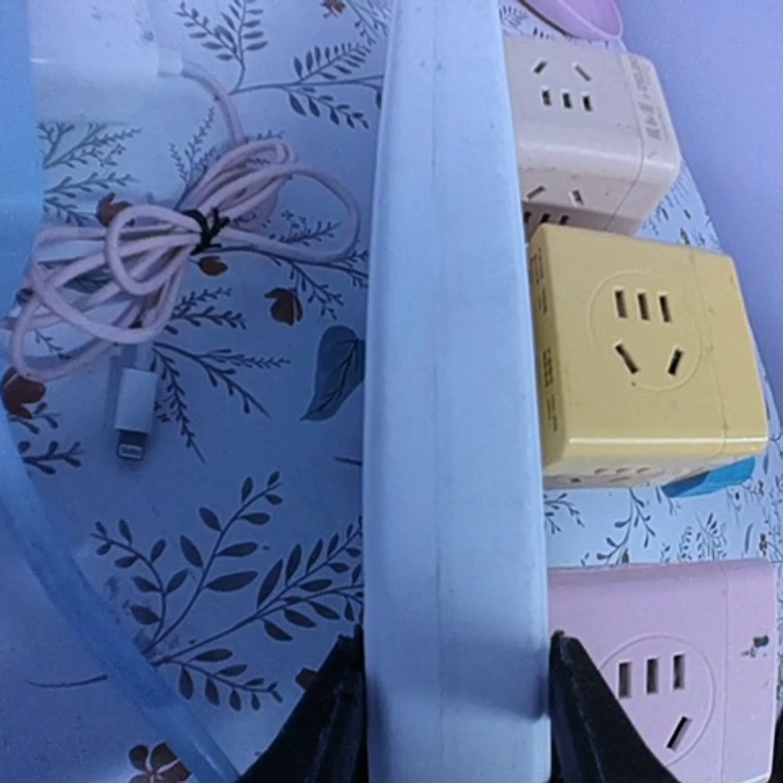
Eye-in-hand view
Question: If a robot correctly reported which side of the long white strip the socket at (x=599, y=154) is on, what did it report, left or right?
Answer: right

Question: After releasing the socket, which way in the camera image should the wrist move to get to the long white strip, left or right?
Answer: left

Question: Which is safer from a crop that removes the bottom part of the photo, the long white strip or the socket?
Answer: the socket

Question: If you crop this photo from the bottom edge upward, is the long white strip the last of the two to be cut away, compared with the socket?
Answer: no

